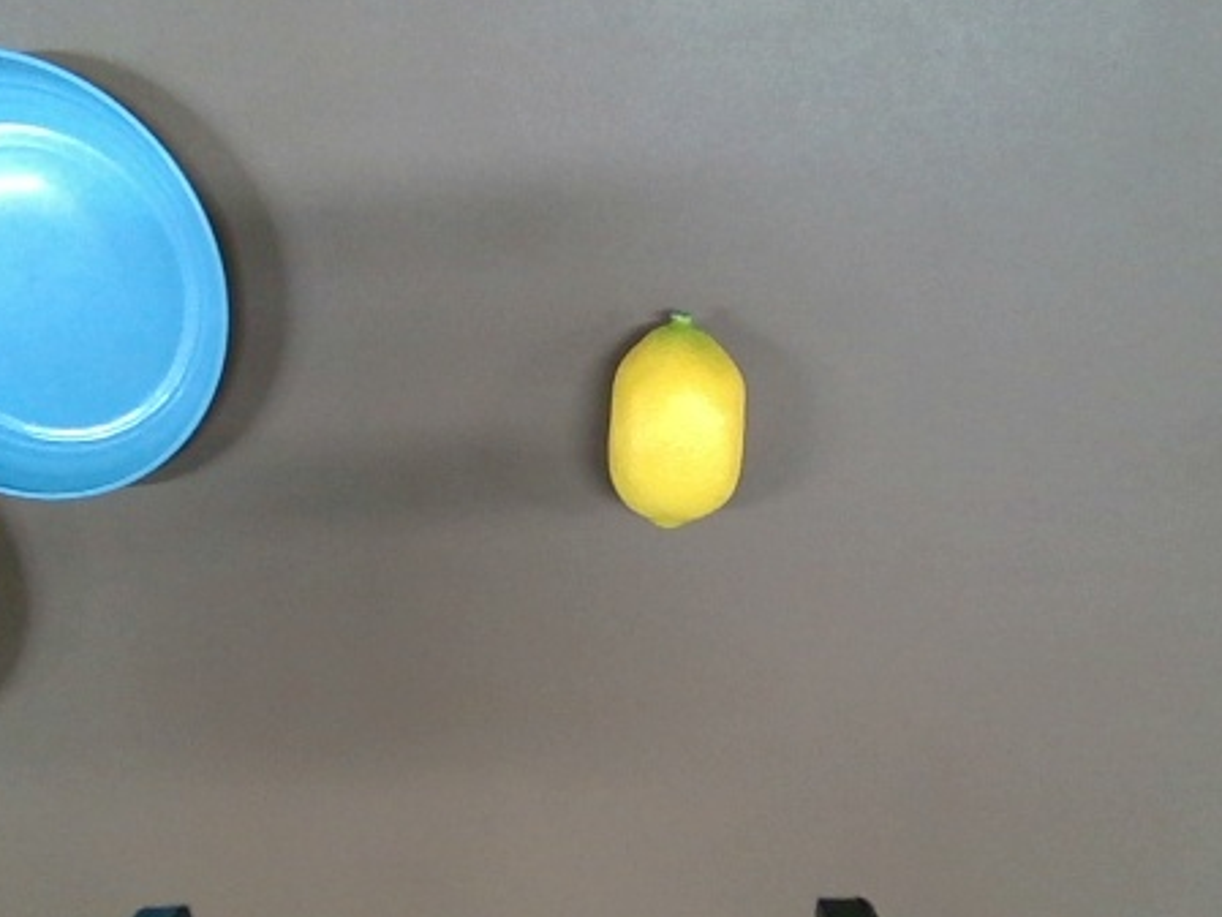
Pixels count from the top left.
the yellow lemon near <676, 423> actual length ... 9.1 cm.
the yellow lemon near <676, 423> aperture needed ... 5.8 cm.
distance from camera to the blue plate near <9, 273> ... 48.0 cm.
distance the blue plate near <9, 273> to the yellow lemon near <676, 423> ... 31.4 cm.
